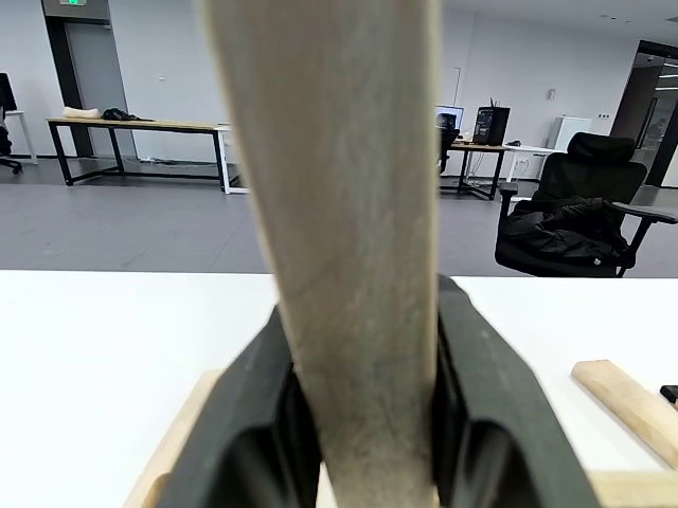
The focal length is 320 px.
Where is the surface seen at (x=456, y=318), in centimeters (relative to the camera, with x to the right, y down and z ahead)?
(2.1, 0.9, 6.4)

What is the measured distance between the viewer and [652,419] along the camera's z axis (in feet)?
0.869

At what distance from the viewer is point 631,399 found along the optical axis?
282 millimetres

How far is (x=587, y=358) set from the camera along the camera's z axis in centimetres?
35.7

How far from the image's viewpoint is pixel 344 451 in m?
0.063

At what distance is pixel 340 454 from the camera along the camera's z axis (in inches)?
2.52

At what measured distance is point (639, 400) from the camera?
280 mm

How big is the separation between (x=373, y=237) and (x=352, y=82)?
0.83 inches

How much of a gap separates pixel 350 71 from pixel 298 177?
15mm

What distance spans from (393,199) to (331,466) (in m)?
0.055

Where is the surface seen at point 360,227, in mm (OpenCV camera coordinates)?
(1, -7, 49)

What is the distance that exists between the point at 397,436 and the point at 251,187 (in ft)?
0.171

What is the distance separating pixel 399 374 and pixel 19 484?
304 millimetres

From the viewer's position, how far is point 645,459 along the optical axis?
250mm

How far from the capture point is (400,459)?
64 millimetres

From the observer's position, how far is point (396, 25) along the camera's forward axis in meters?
0.038

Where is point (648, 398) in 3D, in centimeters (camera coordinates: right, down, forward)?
(26.2, 11.3, 28.0)
